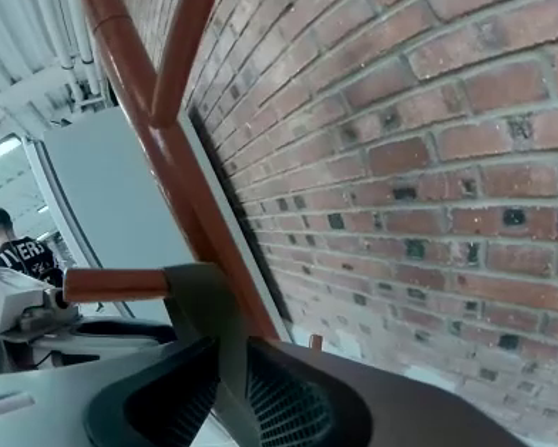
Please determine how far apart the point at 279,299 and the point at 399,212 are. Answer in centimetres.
Just about 76.4 centimetres.
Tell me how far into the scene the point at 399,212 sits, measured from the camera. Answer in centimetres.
It's about 38.2 centimetres away.
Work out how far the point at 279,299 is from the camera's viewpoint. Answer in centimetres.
Roughly 100.5 centimetres from the viewpoint.
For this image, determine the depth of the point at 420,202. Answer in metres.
0.343 metres or so.
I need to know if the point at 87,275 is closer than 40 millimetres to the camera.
no
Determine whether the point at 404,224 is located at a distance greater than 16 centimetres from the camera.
yes
